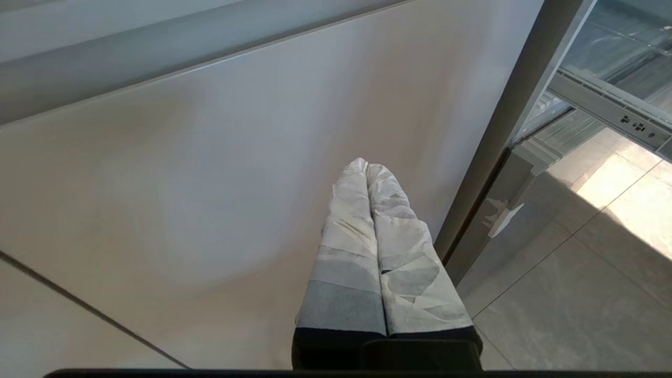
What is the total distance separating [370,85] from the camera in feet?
0.940

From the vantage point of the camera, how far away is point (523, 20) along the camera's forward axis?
359 mm

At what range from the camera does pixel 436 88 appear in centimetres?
34.8

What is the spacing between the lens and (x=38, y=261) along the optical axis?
210 mm

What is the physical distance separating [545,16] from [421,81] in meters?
0.200

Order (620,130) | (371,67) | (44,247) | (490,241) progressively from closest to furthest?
(44,247), (371,67), (620,130), (490,241)

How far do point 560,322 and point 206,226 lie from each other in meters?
1.259

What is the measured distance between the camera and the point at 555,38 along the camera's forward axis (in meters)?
0.400

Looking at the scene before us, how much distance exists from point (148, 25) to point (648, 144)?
0.568 m

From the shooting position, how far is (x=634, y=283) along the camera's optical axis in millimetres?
1198

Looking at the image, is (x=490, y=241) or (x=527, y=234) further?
(x=527, y=234)

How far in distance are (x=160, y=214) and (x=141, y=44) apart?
11.5cm

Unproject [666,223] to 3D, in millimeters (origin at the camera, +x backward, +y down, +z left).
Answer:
(-1337, 114, -1318)

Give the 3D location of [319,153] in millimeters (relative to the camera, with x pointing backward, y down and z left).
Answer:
(-305, -37, 12)

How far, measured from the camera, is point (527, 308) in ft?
3.753

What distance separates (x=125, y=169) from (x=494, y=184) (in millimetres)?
557

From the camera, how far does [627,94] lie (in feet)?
1.455

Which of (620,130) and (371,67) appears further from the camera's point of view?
(620,130)

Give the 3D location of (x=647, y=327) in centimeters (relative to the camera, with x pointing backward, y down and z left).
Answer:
(-111.5, 43.5, -103.6)

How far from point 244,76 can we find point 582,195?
63.74 inches

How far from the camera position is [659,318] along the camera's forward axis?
1132 millimetres

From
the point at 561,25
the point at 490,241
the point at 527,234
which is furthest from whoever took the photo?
the point at 527,234

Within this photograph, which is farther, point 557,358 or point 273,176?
point 557,358
